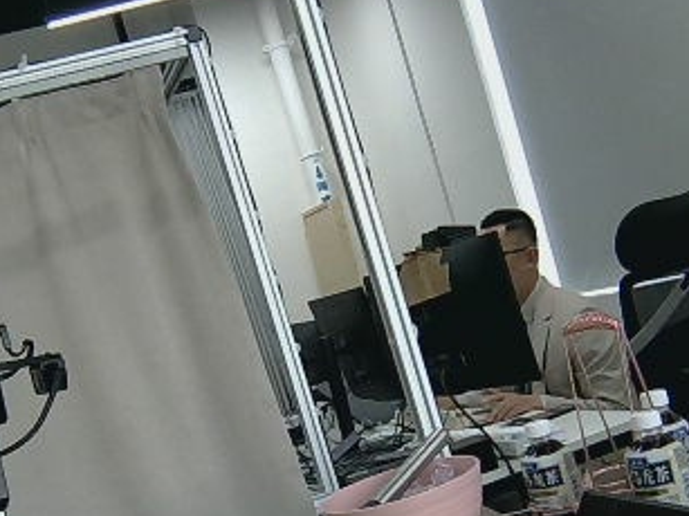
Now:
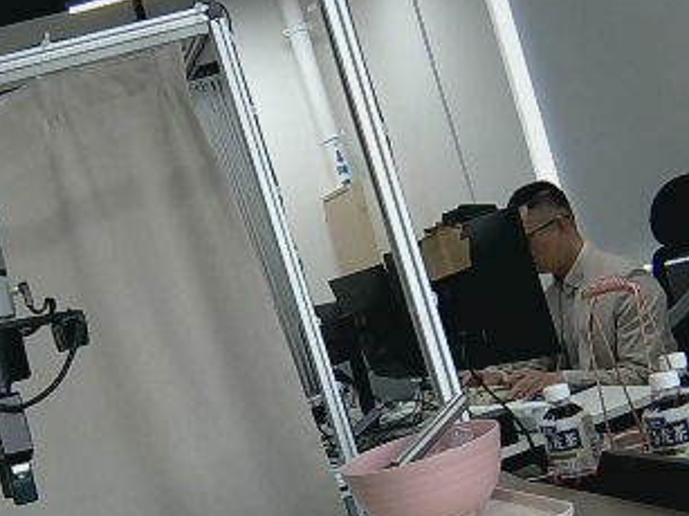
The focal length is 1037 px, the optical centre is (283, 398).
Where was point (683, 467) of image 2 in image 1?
[666, 511]
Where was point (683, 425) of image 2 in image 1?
[665, 466]
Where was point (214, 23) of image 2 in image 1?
[193, 47]
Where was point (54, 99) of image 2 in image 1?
[31, 122]
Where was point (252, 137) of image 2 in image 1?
[231, 164]
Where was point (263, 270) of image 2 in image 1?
[243, 296]
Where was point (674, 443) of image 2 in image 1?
[656, 484]
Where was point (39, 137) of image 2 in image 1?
[15, 161]
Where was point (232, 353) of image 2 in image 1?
[210, 379]
